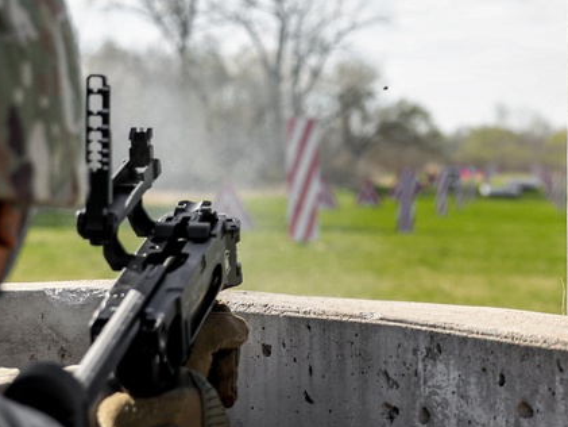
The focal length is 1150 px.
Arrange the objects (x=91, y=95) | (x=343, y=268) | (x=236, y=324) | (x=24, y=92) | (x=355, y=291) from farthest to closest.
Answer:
(x=343, y=268)
(x=355, y=291)
(x=236, y=324)
(x=91, y=95)
(x=24, y=92)

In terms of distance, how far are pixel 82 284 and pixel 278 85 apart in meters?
33.4

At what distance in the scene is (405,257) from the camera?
2081 cm

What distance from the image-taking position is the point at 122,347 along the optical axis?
2.06 meters

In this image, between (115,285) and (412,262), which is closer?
(115,285)

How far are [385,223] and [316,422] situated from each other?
2882 cm

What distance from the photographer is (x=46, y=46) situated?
4.62 ft

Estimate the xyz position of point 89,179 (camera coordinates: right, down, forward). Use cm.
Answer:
(-40, -7, 235)

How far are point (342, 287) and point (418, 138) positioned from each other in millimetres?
37618

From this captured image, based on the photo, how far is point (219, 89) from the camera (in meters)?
33.7

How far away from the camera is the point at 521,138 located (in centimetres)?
7658

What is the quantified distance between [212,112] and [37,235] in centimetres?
1306

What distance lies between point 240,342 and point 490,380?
593 millimetres

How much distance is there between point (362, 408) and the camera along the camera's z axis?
271 cm

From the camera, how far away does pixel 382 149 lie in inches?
1947

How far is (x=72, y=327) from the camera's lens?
321 cm

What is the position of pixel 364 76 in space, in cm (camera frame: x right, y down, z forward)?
(256, -436, 3709)

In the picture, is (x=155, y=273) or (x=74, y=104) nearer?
(x=74, y=104)

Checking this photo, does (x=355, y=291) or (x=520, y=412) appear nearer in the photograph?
(x=520, y=412)

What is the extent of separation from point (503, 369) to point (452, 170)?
130ft

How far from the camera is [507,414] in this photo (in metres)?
2.39

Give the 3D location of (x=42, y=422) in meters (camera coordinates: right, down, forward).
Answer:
(-0.27, 0.24, 1.29)

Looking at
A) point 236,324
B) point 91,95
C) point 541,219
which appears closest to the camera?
point 91,95
